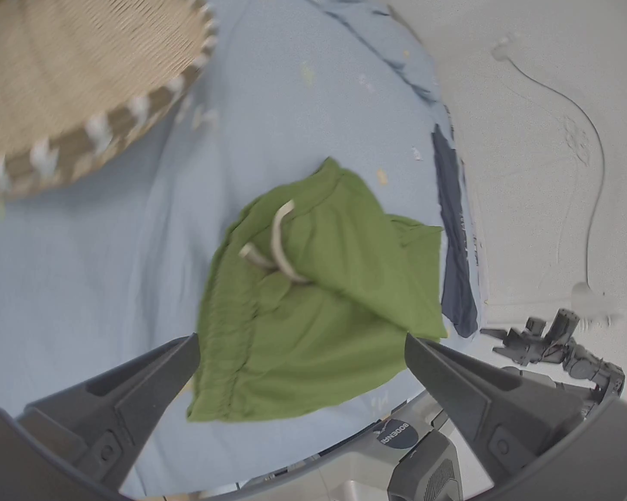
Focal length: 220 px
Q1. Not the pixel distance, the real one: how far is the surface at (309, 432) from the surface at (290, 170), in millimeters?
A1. 324

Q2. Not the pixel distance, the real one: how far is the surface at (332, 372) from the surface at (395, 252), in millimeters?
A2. 178

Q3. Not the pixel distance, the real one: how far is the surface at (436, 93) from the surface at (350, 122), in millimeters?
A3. 669

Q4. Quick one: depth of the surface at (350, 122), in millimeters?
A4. 356

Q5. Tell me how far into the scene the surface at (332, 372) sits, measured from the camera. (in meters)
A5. 0.218

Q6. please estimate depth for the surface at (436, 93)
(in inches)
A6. 27.4

